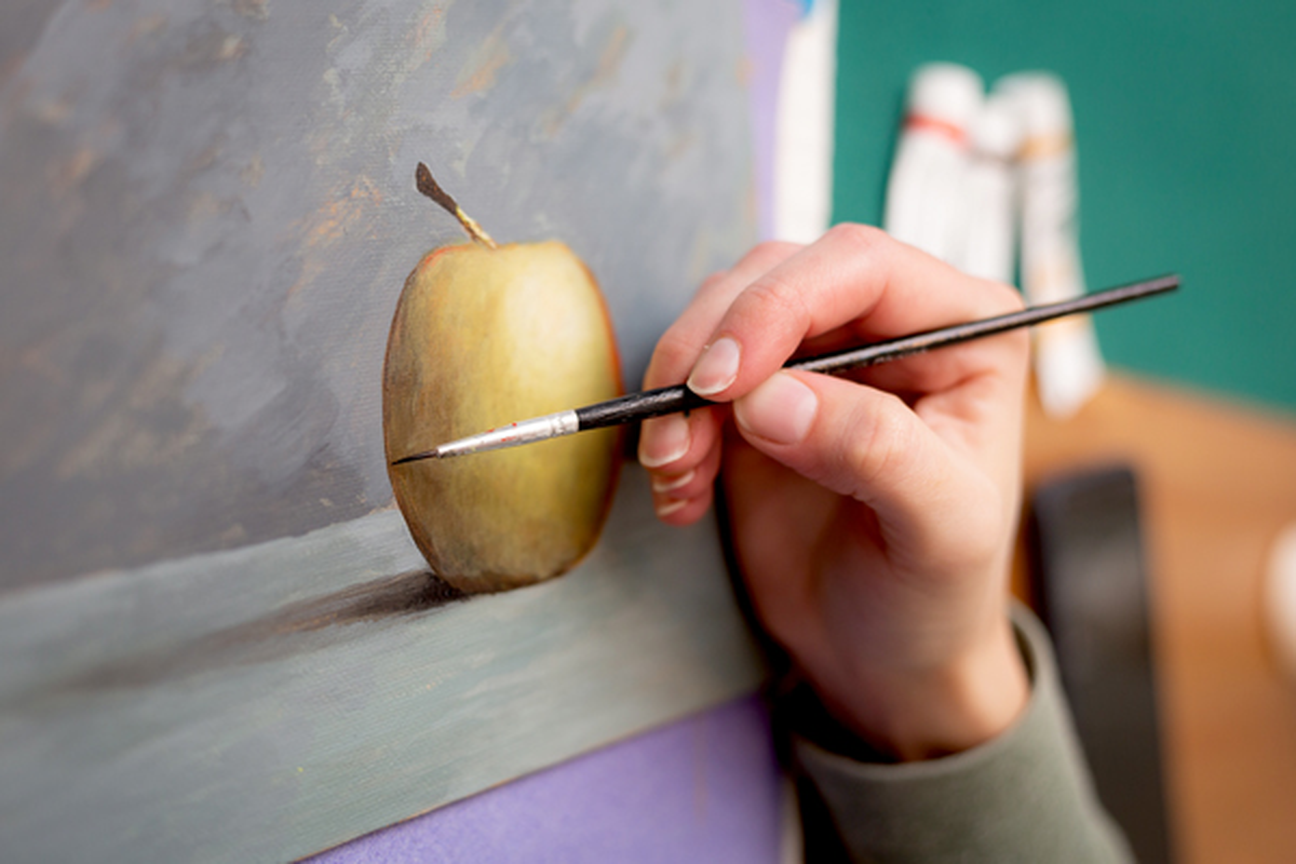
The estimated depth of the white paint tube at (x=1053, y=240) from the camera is 38 cm.
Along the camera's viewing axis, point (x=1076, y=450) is 41 cm out.
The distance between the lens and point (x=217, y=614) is 16 cm.
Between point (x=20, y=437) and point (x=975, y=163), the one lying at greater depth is point (x=975, y=163).
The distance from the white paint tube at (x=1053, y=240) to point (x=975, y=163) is 5 cm.
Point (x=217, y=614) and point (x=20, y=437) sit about 4 cm from each other.
